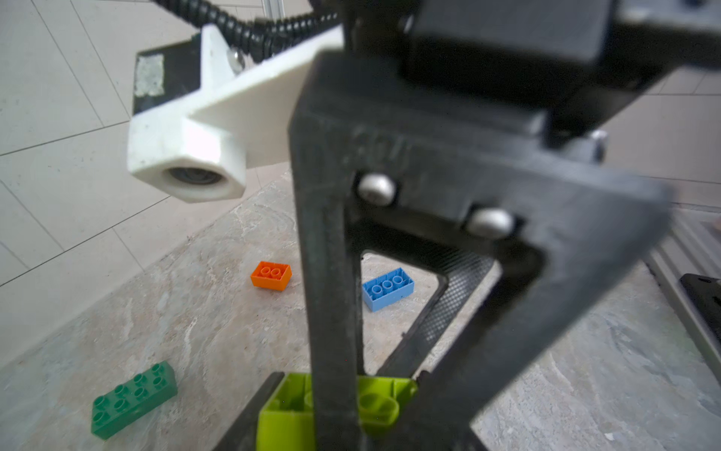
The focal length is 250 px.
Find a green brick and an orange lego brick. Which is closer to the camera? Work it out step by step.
Green brick: pixel (136, 397), depth ~ 23.8 cm
Orange lego brick: pixel (271, 274), depth ~ 35.0 cm
Compare the depths: 23.8 < 35.0
Answer: green brick
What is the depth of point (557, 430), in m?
0.212
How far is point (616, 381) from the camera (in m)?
0.239
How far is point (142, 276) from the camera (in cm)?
39.8
